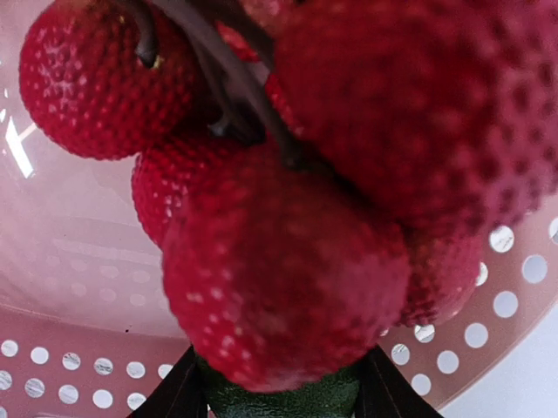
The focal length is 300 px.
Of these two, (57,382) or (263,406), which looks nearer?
(263,406)

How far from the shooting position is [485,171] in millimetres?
28

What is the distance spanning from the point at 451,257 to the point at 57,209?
0.354 ft

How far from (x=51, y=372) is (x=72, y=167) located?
8.6 cm

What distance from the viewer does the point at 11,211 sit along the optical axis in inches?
2.97

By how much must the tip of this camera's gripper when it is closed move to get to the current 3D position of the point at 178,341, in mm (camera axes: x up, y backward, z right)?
(-14, -37, -46)

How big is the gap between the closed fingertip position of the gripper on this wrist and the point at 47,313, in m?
0.101

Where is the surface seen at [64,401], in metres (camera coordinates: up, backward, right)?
(-0.077, -0.082, -0.082)

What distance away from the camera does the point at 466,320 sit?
0.084m

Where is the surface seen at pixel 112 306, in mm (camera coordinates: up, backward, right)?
(-42, -109, -66)

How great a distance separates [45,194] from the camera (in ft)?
0.254

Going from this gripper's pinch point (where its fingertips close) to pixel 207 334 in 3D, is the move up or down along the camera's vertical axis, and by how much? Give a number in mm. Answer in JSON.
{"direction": "up", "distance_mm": 37}

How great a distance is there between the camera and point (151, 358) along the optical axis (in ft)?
0.387

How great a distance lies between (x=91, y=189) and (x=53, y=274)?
45 mm

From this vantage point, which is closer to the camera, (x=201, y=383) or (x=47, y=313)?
(x=201, y=383)

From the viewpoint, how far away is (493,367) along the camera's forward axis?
72 millimetres

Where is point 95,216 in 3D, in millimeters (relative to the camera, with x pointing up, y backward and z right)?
(-3, -85, -57)

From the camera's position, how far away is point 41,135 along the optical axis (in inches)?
2.69

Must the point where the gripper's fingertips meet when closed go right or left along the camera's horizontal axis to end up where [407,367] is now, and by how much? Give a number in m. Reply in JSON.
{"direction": "right", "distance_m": 0.053}

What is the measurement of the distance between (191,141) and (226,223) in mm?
34

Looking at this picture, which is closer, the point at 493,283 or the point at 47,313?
the point at 493,283

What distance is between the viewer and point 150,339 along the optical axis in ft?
0.409

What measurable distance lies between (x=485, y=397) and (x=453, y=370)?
0.256 metres

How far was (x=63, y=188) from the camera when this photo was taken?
0.078 metres
